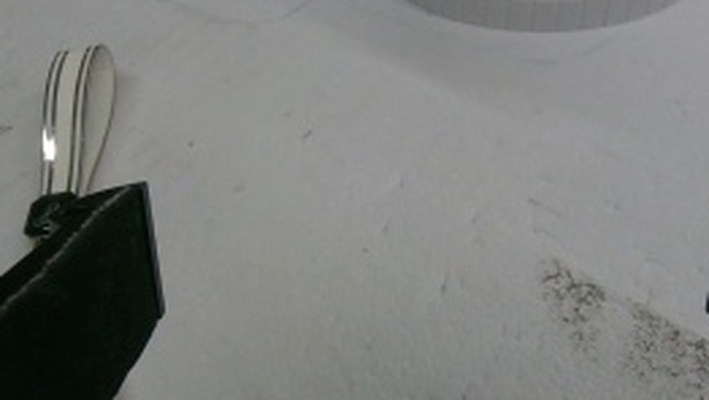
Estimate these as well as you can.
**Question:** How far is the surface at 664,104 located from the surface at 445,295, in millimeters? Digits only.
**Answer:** 113

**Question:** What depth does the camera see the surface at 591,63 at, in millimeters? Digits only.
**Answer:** 225

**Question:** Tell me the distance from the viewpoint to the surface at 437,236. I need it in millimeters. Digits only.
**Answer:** 183

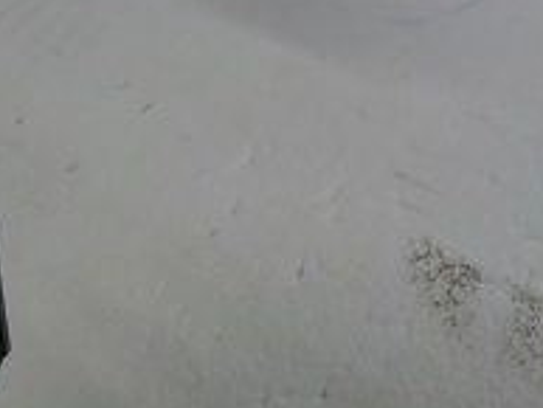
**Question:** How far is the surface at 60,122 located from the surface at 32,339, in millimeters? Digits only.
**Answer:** 78

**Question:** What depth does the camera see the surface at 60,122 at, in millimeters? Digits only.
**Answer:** 199

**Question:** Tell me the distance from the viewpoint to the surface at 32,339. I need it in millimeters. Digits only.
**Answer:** 151

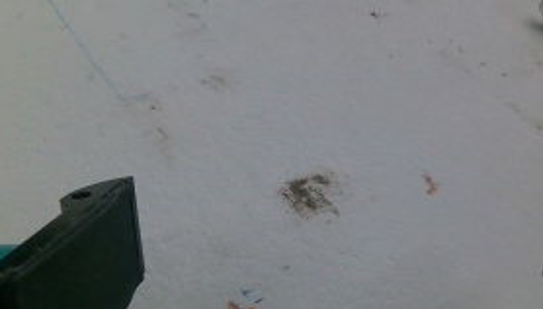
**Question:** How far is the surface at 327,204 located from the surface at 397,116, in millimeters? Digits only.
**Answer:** 71

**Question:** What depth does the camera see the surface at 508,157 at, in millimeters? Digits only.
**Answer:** 203

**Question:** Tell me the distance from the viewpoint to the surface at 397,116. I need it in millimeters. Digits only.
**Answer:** 209

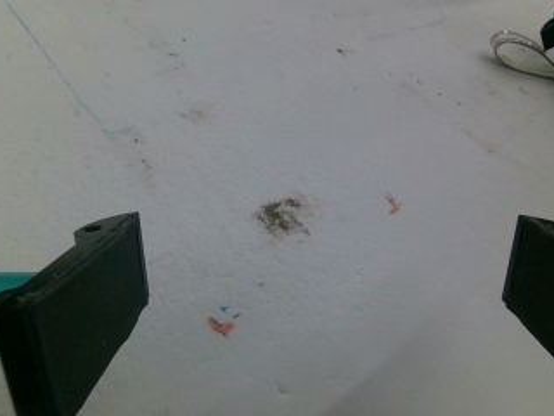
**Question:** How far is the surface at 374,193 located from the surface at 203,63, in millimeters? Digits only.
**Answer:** 128

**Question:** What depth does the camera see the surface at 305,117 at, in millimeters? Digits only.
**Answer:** 211

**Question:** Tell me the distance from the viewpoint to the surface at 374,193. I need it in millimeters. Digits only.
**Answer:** 183

